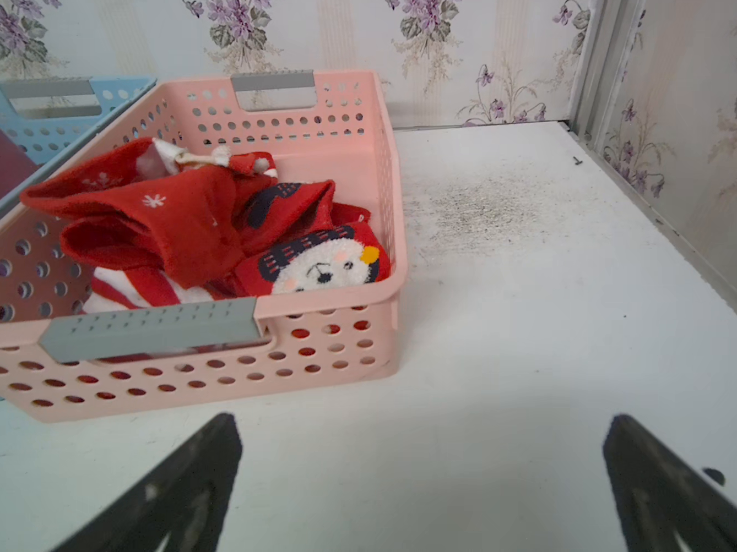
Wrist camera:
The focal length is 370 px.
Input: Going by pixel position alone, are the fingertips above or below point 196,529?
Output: Above.
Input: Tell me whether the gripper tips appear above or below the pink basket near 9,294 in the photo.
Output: Below.
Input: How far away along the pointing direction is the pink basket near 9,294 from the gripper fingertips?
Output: 0.09 metres.
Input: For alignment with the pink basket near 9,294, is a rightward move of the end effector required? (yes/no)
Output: No.
